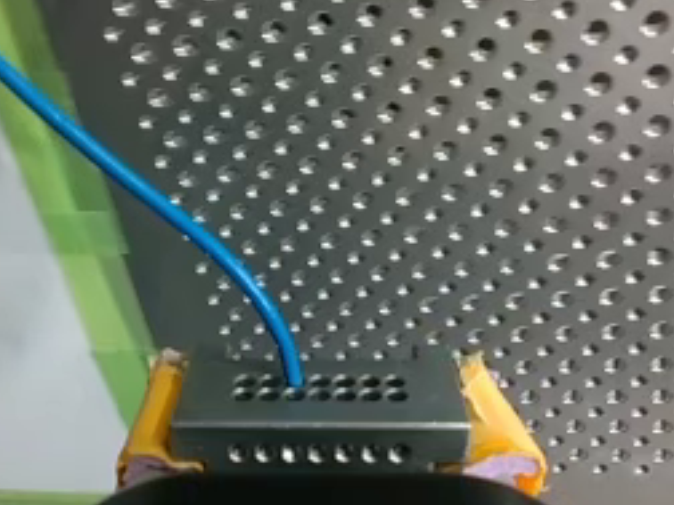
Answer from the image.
**Question:** Could you figure out which of the connector at 322,442 and the point at 383,503 is farther away?
**Answer:** connector at 322,442

**Question:** The connector at 322,442 to the point at 447,273, how far (mm)? Digits only.
**Answer:** 271

**Question:** From where this photo was taken, how far away is the point at 405,185 (mm)? Digits only.
**Answer:** 354

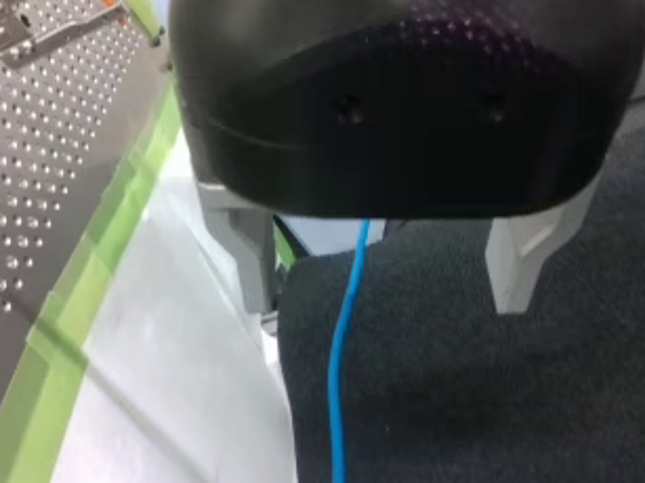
**Question:** Could you figure out which of the point at 286,435 and the point at 103,322 is farther away?
**Answer:** point at 286,435

**Question:** The point at 286,435 to the point at 486,458, how far (mm)? Digits only.
**Answer:** 230

**Question:** From where this photo was taken, how far away is the point at 492,471 (mm)? Digits only.
**Answer:** 676

